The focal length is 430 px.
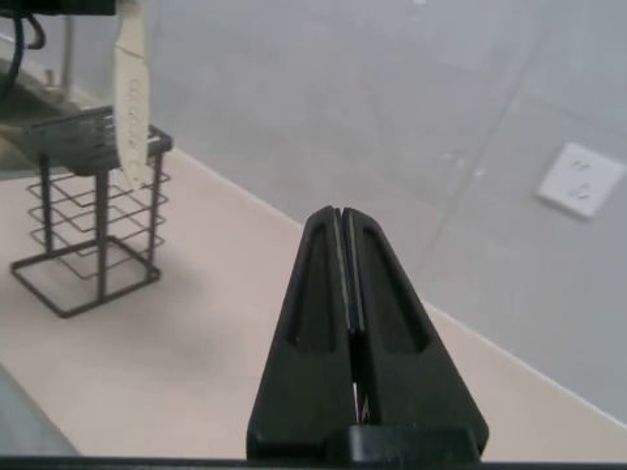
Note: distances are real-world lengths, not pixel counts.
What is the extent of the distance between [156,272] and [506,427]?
570 millimetres

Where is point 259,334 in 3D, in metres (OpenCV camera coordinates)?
(-0.079, 0.144, 0.618)

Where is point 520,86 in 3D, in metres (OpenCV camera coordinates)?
(0.308, -0.221, 0.641)

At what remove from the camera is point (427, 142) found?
0.73m

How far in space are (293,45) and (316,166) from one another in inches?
9.21

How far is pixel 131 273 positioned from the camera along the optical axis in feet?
2.08

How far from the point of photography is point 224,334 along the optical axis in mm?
594

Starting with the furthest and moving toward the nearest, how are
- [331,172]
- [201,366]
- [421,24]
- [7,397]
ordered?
1. [331,172]
2. [421,24]
3. [201,366]
4. [7,397]

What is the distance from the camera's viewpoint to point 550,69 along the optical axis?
0.61 metres

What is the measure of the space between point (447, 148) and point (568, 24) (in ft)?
0.76

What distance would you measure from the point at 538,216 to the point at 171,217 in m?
0.63

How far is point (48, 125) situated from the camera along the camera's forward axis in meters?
0.47

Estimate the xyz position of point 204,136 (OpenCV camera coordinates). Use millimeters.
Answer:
(-251, -227, 983)

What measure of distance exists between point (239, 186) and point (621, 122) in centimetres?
69.8

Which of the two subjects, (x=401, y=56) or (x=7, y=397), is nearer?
(x=7, y=397)

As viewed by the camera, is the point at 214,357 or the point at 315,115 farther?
the point at 315,115

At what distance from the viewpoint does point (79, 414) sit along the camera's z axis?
1.392ft

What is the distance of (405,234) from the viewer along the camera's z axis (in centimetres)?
78.4

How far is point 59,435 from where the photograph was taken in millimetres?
402

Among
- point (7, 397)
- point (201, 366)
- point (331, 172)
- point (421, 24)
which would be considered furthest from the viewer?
point (331, 172)

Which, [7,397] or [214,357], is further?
[214,357]

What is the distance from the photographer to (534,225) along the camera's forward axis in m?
0.67

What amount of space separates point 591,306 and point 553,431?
0.652 ft
